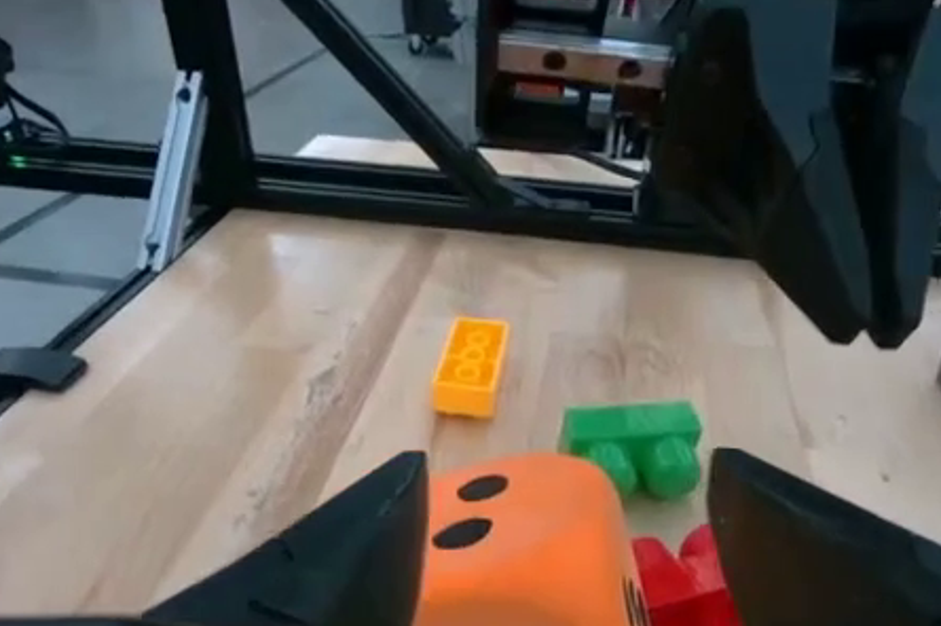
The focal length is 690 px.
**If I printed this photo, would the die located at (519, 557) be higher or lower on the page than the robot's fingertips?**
Lower.

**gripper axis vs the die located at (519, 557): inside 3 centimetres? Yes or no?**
No.

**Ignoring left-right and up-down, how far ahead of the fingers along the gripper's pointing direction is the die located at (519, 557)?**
Around 49 millimetres.

